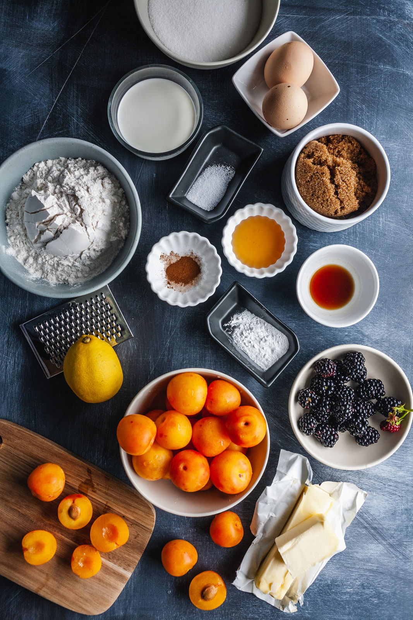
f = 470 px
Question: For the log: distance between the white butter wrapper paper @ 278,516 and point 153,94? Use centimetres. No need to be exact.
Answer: 43

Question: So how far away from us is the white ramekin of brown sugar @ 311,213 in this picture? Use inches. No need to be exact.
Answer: 17

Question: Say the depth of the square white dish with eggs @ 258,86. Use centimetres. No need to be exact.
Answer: 46

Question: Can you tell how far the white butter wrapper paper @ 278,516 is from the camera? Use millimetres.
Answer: 462

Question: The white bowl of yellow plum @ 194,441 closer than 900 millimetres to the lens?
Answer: Yes.

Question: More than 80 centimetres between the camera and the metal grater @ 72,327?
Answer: No.

